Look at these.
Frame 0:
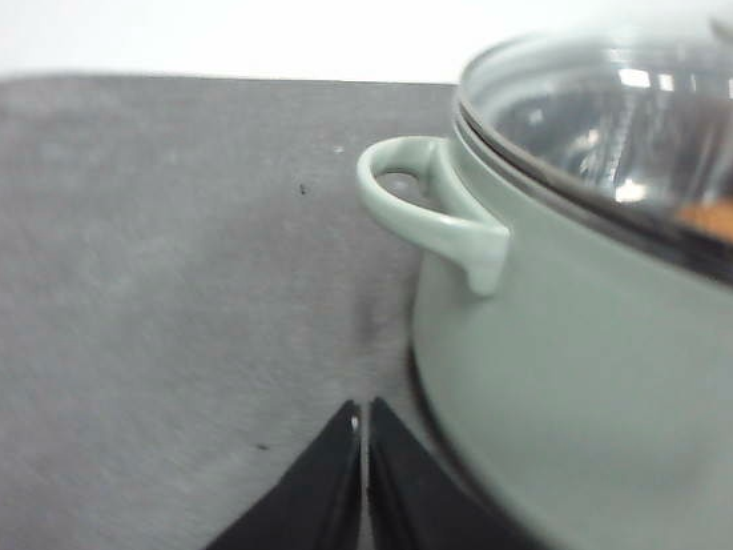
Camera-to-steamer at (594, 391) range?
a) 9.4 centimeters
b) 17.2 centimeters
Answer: b
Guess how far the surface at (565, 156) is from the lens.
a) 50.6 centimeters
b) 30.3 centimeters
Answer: b
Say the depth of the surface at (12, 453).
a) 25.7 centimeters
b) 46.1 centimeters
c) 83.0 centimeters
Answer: a
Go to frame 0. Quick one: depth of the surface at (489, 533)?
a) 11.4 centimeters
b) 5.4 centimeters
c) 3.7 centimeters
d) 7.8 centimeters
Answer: d
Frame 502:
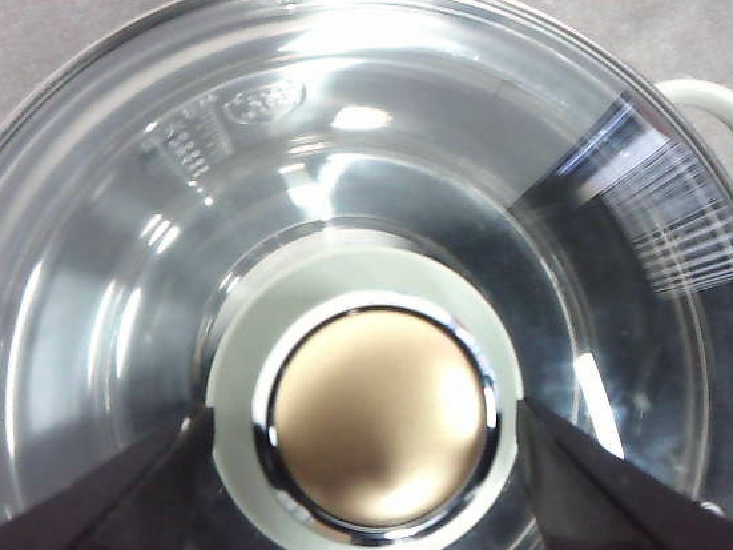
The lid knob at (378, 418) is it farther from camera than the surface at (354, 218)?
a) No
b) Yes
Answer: a
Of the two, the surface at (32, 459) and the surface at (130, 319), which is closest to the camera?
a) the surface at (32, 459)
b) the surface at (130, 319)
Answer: a
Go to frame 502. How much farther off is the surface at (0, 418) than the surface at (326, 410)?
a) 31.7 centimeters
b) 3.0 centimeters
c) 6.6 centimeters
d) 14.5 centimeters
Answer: c
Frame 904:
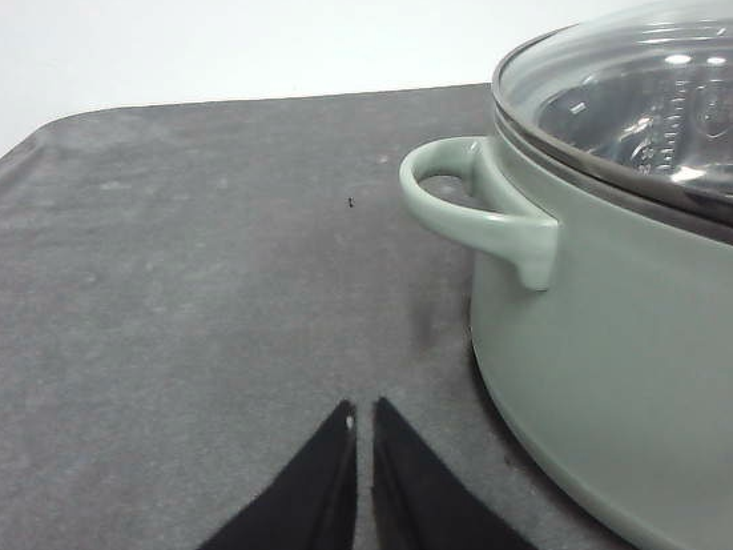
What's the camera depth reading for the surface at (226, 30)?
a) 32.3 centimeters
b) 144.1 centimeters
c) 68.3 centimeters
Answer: c
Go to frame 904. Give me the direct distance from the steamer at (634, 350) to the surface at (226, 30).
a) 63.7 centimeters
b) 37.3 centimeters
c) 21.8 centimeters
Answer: a
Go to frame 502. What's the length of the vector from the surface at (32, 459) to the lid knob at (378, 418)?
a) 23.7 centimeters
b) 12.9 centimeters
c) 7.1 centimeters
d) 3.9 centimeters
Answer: b
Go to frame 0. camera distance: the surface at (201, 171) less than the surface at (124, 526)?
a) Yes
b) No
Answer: b
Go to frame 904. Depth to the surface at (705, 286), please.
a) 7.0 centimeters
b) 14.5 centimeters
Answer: b
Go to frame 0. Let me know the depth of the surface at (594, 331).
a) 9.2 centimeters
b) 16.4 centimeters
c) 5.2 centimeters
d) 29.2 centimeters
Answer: b
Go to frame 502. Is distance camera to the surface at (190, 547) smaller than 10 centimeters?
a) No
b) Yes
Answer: a
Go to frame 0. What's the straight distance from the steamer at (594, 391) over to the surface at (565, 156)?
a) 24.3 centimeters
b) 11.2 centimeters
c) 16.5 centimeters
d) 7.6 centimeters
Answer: c
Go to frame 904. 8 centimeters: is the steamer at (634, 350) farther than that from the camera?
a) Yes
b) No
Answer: a
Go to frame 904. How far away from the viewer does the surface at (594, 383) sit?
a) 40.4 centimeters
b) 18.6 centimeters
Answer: b
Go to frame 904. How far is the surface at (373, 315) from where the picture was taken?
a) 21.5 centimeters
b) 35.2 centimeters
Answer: b
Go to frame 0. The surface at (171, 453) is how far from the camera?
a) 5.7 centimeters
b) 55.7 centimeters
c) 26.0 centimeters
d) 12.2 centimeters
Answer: c
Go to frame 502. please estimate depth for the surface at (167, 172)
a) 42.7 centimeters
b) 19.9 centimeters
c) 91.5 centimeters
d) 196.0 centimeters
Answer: b
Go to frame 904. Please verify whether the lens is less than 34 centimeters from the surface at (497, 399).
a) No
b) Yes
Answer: b
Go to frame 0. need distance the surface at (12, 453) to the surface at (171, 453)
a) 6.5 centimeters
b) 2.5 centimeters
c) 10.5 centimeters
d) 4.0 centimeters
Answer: a
